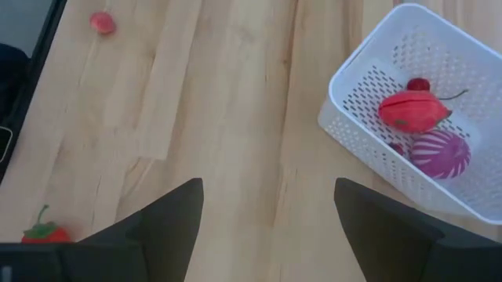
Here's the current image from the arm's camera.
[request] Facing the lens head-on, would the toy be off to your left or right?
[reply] left
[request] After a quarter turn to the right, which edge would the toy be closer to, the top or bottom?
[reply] bottom
